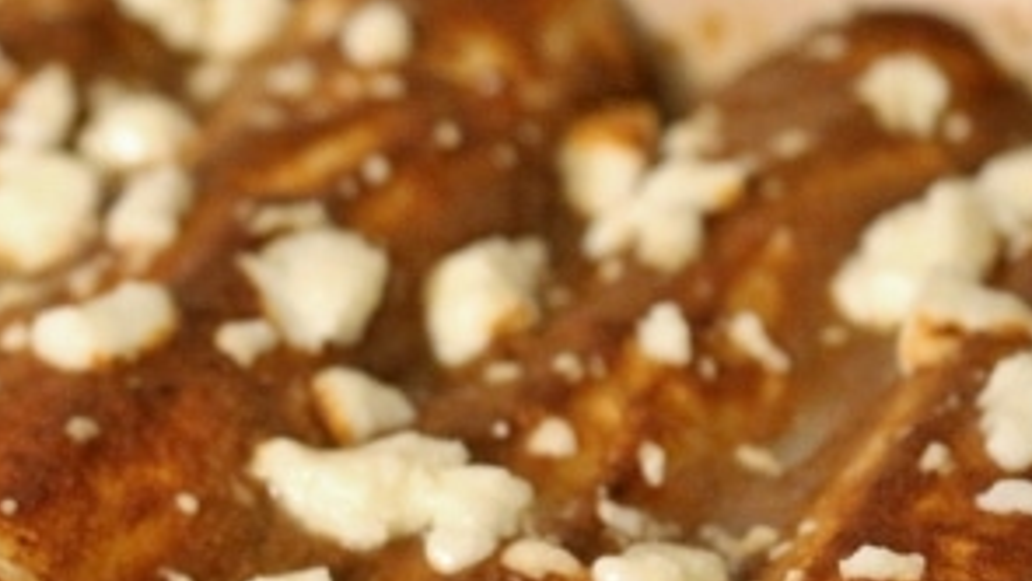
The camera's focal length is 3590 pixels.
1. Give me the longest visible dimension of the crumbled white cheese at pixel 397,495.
1.0 inches.
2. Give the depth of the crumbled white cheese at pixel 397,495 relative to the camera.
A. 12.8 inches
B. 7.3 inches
A
